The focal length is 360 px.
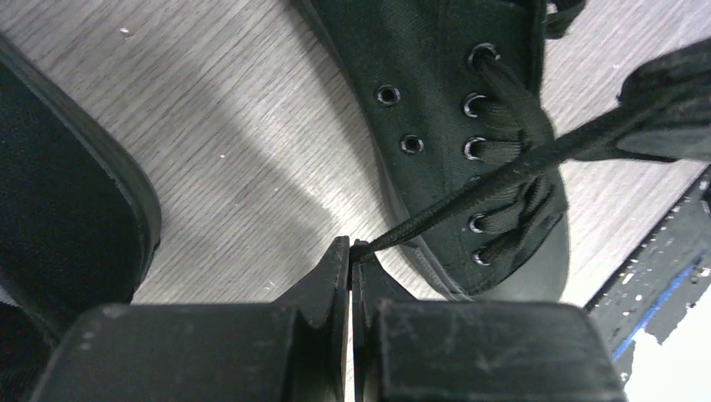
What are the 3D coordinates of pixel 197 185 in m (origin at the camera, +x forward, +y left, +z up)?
(0.145, 0.063, 0.007)

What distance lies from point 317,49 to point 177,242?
98 millimetres

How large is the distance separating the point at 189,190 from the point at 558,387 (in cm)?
14.3

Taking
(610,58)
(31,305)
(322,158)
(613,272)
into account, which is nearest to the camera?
(31,305)

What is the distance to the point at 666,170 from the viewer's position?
0.26 meters

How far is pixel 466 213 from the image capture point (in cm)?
14.4

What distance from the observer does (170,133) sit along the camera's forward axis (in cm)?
13.7

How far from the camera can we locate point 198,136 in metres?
0.14

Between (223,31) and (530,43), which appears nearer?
(530,43)

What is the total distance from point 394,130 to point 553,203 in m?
0.08

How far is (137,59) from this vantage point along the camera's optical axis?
127mm

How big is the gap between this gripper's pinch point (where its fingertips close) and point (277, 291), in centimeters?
4.6

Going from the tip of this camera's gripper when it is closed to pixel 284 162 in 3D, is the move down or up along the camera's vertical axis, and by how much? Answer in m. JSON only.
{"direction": "up", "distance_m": 0.035}

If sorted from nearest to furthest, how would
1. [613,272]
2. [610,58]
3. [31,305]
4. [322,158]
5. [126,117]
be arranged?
[31,305]
[126,117]
[322,158]
[610,58]
[613,272]

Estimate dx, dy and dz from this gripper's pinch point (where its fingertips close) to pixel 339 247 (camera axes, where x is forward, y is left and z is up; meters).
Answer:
(-0.018, 0.003, 0.002)

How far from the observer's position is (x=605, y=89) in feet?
0.71

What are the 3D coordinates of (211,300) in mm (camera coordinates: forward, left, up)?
(159, 63, -43)

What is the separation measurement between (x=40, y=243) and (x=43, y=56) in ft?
0.24

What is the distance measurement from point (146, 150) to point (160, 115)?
0.046ft

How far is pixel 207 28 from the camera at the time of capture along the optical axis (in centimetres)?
13.2

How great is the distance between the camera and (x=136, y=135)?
13.3cm

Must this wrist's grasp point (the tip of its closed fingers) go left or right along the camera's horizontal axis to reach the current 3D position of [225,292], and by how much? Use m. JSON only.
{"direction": "left", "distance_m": 0.055}

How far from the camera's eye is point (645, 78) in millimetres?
76

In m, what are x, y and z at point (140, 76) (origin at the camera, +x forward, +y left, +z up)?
(0.129, 0.077, 0.045)

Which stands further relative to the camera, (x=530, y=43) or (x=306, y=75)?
(x=306, y=75)

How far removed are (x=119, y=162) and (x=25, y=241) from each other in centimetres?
3.9
